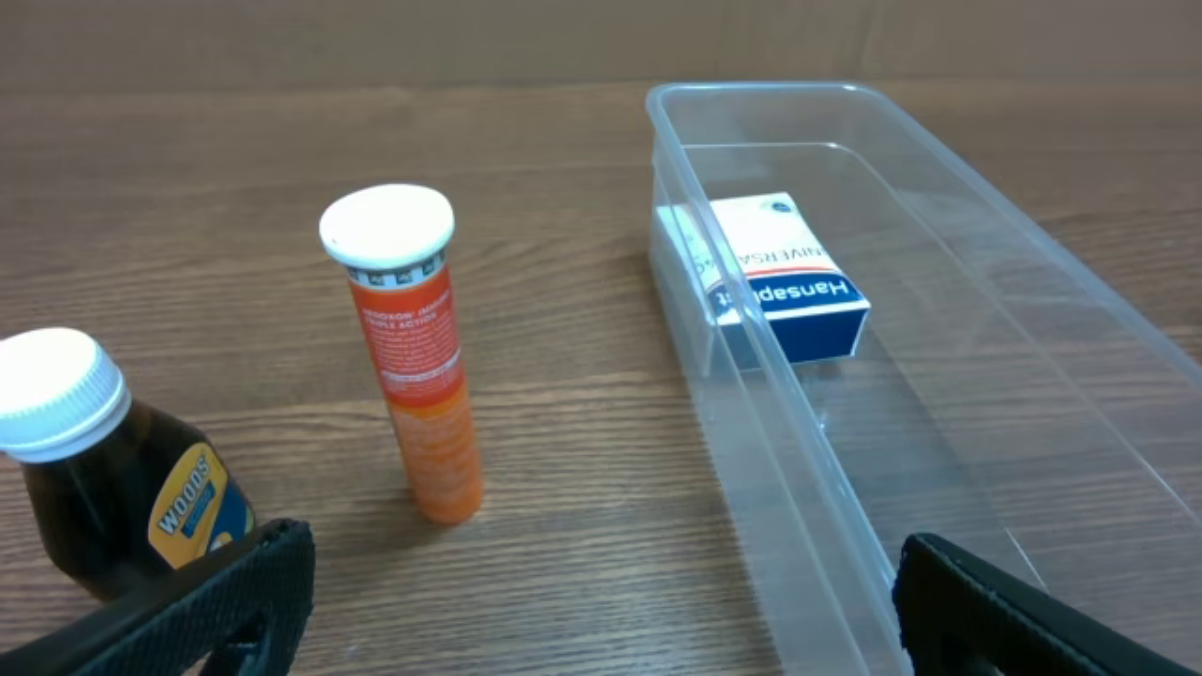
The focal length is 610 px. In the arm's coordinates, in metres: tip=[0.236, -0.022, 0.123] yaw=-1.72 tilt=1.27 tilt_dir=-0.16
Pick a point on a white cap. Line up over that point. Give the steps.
White cap: pixel (59, 391)
Spot straight below the gripper: below the image
Offset right in the image ≈ -0.128 m
Offset up in the image ≈ 0.050 m
Image right, in the arm's axes = (cos(yaw), sin(yaw)) = (cos(-1.72), sin(-1.72)) = (-0.149, -0.989)
Image up, in the arm's axes = (-sin(yaw), cos(yaw)) = (0.989, -0.149)
Move = offset right × image right + offset up × image up = -0.128 × (-0.149, -0.989) + 0.050 × (0.989, -0.149) = (0.069, 0.119) m
Target = tip + move = (0.236, -0.022) + (0.069, 0.119) = (0.305, 0.097) m
Distance to move = √(0.069² + 0.119²) = 0.138 m
Lined up to begin with (within 0.02 m)? 0.138 ≥ 0.02, so no
